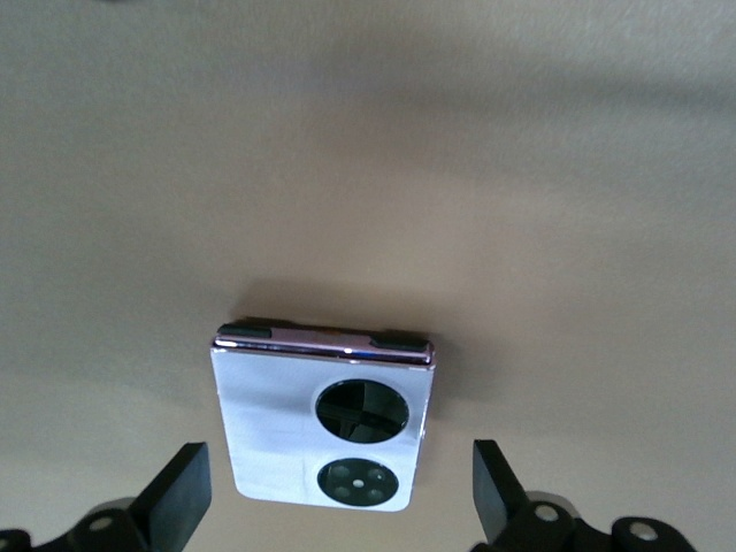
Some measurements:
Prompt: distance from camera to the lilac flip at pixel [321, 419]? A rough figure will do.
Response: 6 inches.

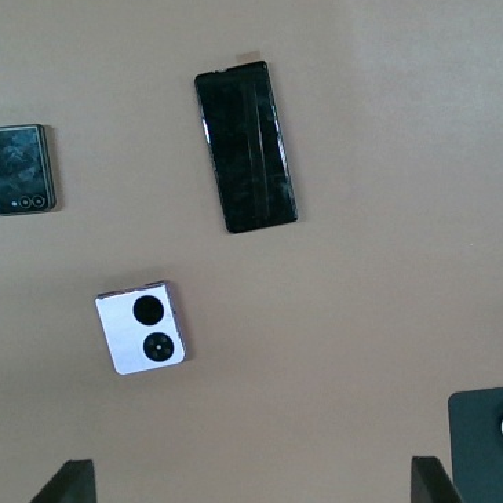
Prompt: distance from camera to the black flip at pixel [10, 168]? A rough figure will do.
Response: 20 inches.

